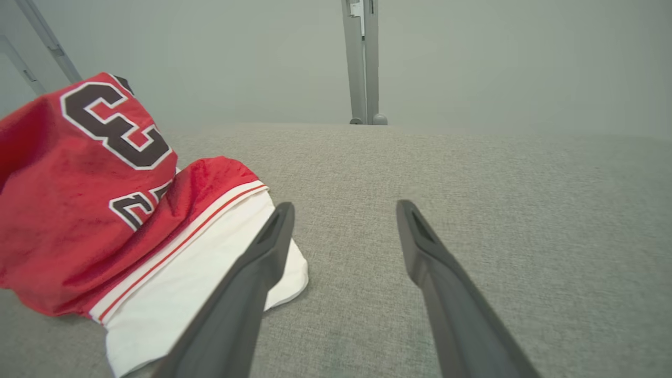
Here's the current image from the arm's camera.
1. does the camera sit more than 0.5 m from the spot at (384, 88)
Yes
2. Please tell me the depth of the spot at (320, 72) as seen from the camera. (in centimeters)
63.7 cm
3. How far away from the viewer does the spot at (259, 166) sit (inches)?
12.1 in
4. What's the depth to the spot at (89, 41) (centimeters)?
76.1 cm
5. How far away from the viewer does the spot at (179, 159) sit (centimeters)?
34.7 cm
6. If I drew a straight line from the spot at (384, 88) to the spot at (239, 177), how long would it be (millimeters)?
486 mm
